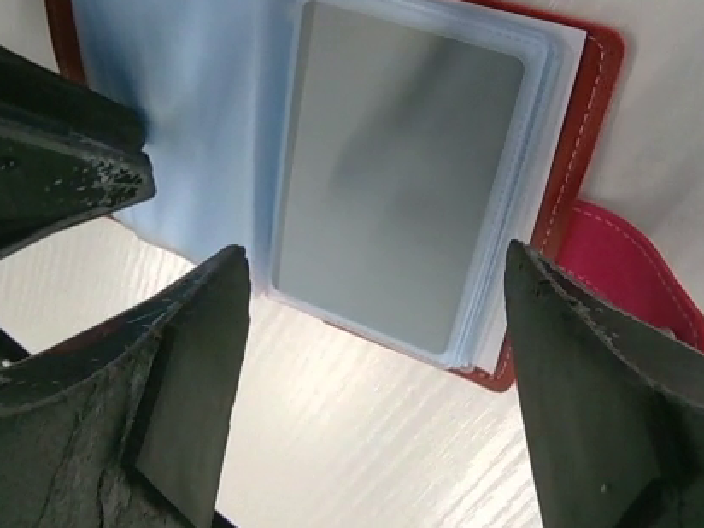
### Which way, left or right, should you tell someone standing behind the camera and facing the same way to turn so the card holder at (221, 33) is straight ahead?
left

### Which way, right or left, is the wrong direction to pan the camera to centre the card holder at (221, 33)?
right

